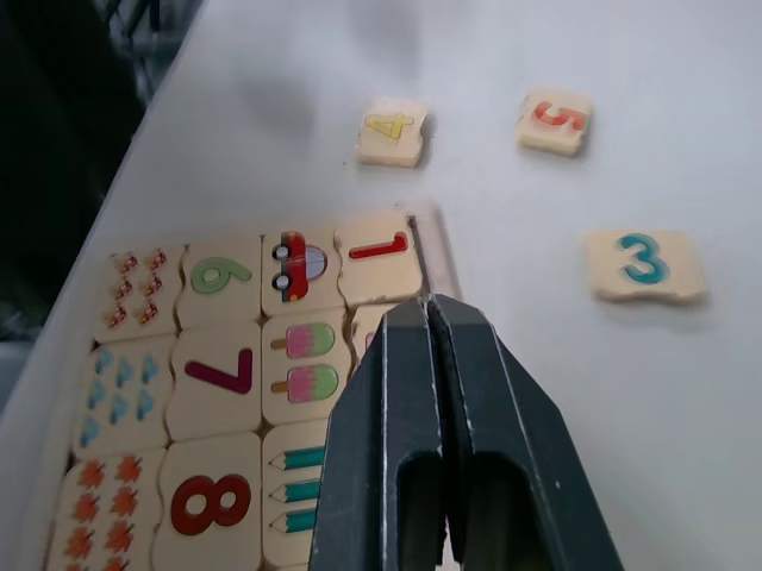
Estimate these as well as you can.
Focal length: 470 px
From this camera angle, which side of the yellow digit should you search to find the number tile seen at <636, 264>: left or right? -> right
A lid slides in horizontally and hides the number tile seen at <636, 264> only after hiding the yellow digit. From which side of the image does it enter: right or left? -> left
